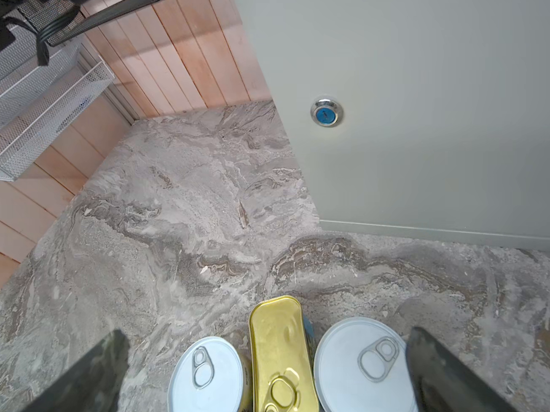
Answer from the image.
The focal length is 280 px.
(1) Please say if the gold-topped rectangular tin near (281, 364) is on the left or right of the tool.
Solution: Right, no doubt.
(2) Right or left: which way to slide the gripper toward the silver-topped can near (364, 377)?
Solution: Right!
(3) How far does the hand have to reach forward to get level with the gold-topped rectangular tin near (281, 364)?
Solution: Something like 9.2 centimetres.
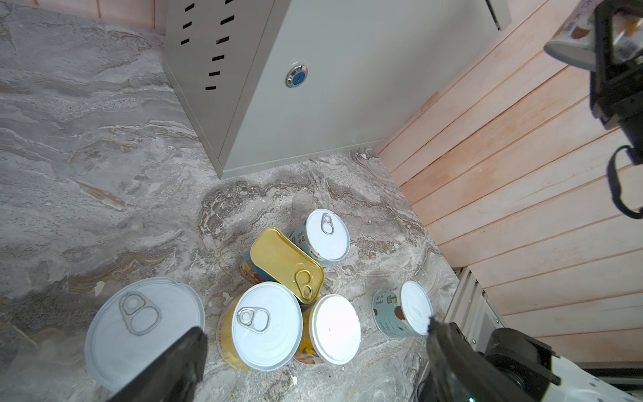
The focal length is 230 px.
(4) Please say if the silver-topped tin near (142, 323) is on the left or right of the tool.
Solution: Left, no doubt.
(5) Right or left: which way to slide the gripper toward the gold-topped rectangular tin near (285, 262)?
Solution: Left!
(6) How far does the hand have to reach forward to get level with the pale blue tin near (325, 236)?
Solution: Something like 20.5 centimetres.
